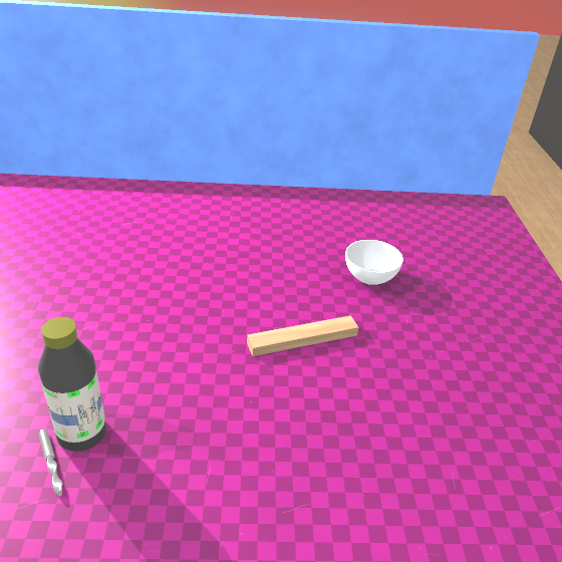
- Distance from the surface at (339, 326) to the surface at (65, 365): 35.8 centimeters
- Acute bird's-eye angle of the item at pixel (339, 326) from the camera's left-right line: 19 deg
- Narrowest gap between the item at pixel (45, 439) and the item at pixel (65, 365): 0.6 centimeters
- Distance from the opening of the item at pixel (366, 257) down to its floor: 3.8 centimeters
